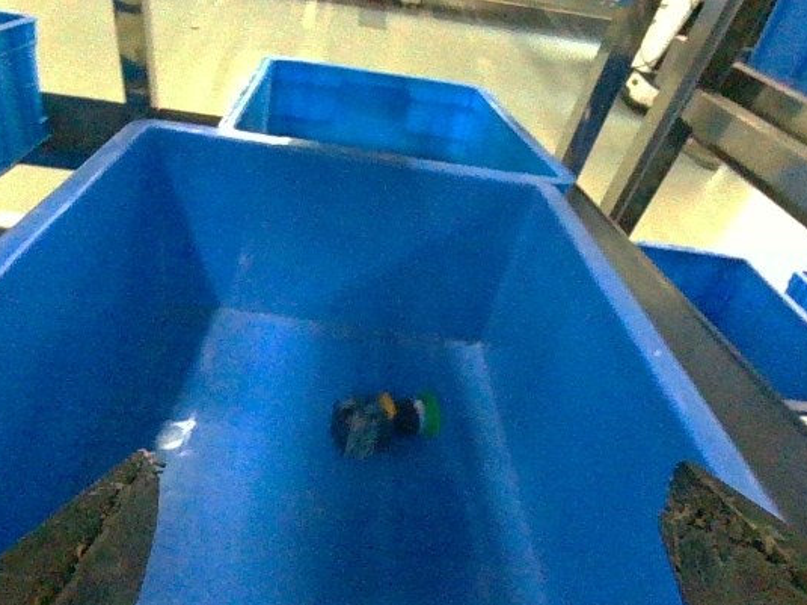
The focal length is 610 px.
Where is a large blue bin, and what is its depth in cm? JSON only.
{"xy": [214, 284], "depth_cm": 56.7}
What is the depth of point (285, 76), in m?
0.874
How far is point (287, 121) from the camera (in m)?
0.913
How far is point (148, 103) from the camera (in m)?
0.800
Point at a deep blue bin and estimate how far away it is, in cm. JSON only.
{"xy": [302, 100], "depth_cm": 89.7}
